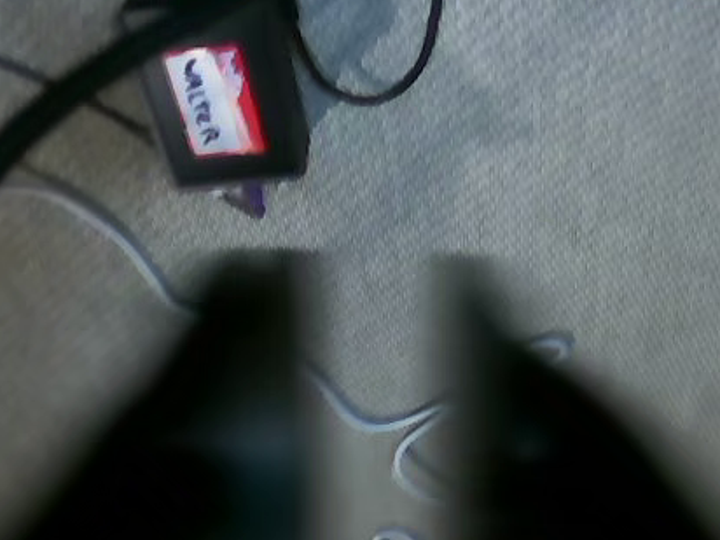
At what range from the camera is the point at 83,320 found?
75.2cm

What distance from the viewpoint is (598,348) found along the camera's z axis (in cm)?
79.3

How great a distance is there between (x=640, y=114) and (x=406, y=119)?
0.159m

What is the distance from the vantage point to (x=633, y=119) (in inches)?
26.35

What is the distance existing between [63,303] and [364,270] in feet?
0.761

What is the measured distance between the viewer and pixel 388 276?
0.745 meters

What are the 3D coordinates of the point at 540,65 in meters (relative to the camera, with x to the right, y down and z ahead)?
(0.117, -0.130, 0.646)

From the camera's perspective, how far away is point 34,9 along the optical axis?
1.963 feet

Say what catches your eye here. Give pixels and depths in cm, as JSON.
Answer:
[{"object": "red name label", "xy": [221, 103], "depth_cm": 58.2}]

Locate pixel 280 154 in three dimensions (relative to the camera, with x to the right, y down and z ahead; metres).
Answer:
(-0.049, -0.068, 0.605)

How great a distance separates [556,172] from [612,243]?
0.264 feet

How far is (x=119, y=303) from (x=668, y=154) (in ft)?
1.371

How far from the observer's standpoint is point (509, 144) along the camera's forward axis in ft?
2.226

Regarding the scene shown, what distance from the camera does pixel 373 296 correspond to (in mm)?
757

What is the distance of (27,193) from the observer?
2.233 feet
